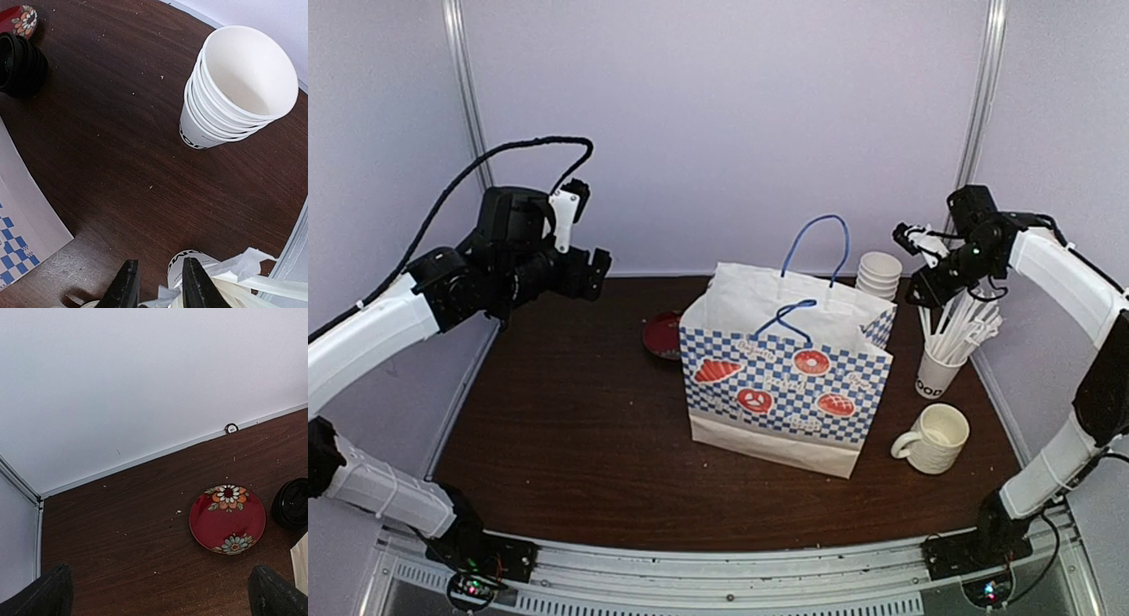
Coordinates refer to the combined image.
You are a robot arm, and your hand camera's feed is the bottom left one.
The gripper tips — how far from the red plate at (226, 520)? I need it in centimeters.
About 36.1 cm

